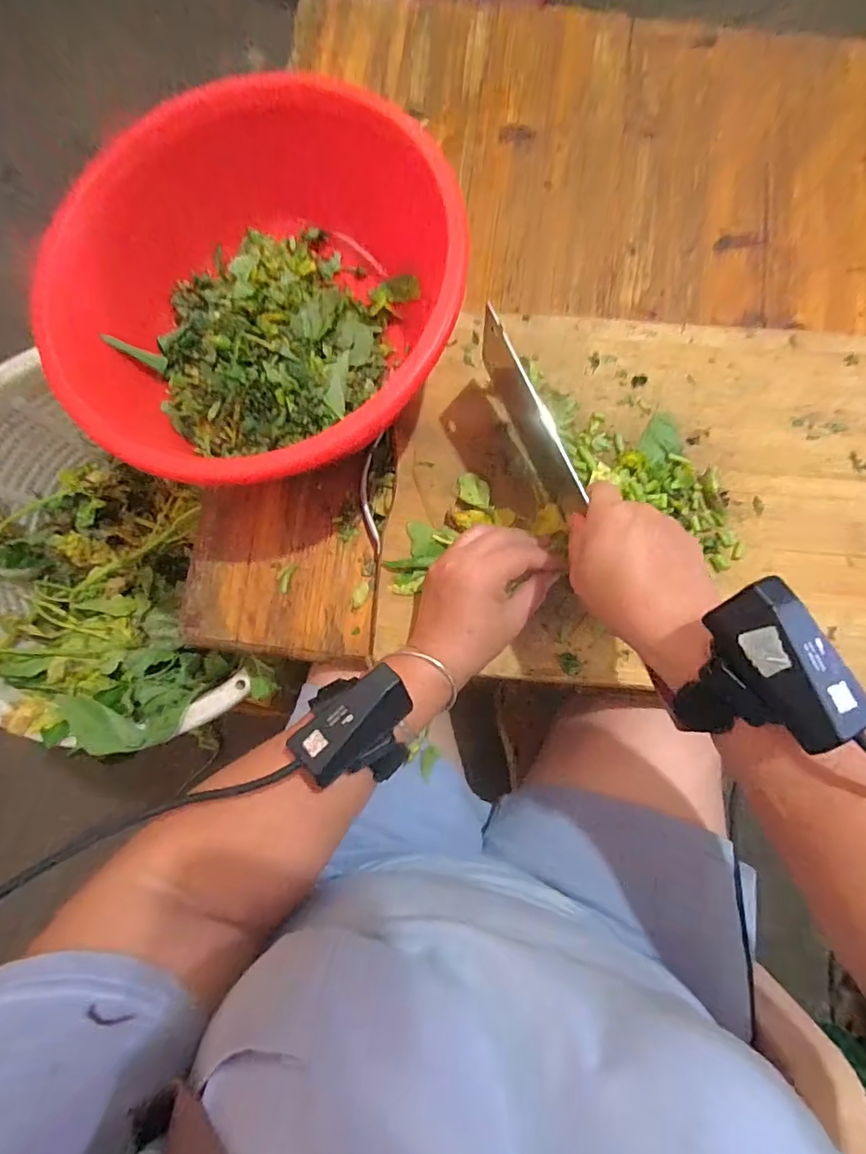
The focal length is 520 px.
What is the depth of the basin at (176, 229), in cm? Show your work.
Opposite edges: (32, 277), (466, 277)
Physical size: about 32.4 cm
Size in pixels = 466 - 32 = 434 px
Distance = focal length * physical size / size in pixels = 520 * 32.4 / 434 = 38.8 cm
